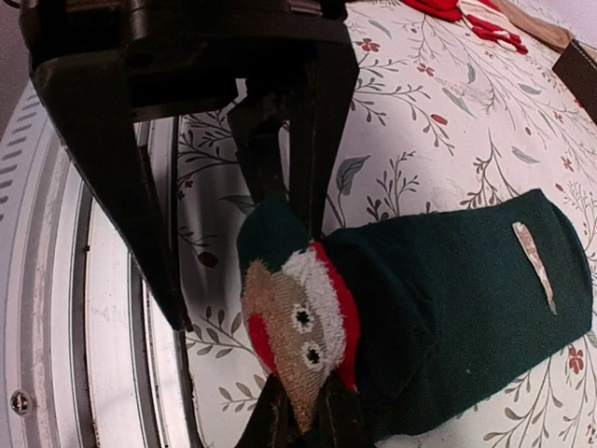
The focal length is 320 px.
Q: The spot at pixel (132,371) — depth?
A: Roughly 10.1 cm.
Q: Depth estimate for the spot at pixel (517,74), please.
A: Roughly 22.8 cm.
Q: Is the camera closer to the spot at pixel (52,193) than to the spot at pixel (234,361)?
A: No.
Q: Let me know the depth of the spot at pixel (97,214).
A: Roughly 12.9 cm.
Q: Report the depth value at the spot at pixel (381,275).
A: Roughly 11.5 cm.
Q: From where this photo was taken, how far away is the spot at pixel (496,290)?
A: Roughly 12.4 cm.
